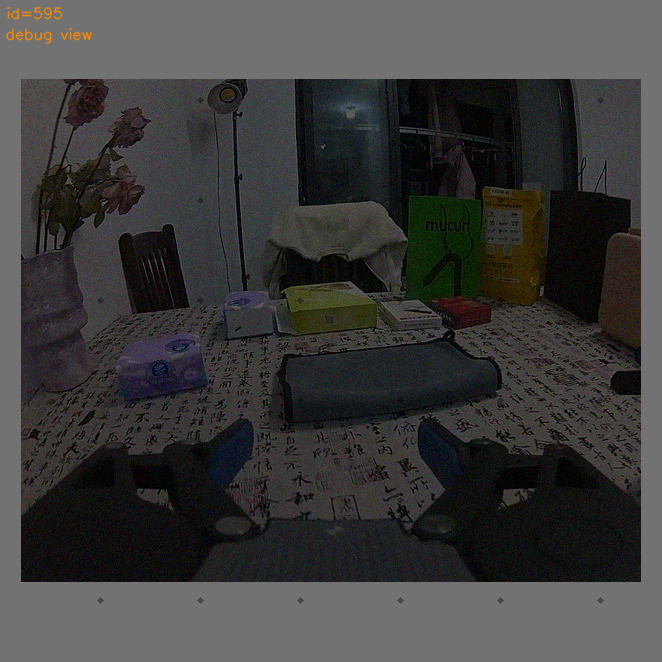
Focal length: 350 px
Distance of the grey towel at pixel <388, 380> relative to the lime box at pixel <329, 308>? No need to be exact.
about 26 cm

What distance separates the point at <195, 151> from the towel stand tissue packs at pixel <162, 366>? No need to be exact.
about 170 cm

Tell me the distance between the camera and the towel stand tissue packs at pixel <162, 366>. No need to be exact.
about 45 cm

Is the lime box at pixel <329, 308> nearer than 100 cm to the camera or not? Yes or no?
yes

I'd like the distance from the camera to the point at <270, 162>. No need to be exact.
about 191 cm

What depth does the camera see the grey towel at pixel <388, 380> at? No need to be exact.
about 45 cm

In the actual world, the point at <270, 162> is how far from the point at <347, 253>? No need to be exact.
about 85 cm

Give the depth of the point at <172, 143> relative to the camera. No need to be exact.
about 130 cm

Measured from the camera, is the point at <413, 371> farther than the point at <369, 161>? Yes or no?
no

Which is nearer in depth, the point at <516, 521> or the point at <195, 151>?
the point at <516, 521>

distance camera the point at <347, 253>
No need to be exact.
about 160 cm

